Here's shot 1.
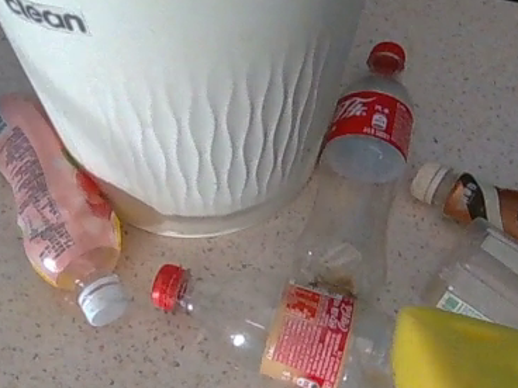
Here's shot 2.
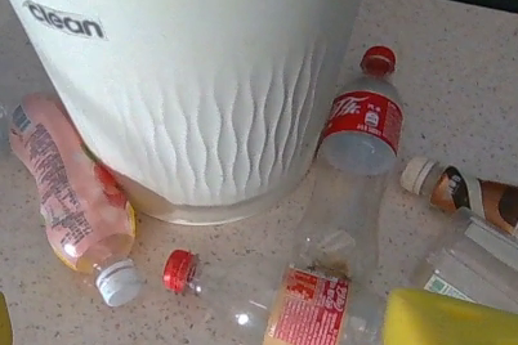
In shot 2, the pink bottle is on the left.
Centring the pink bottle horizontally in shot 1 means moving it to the right.
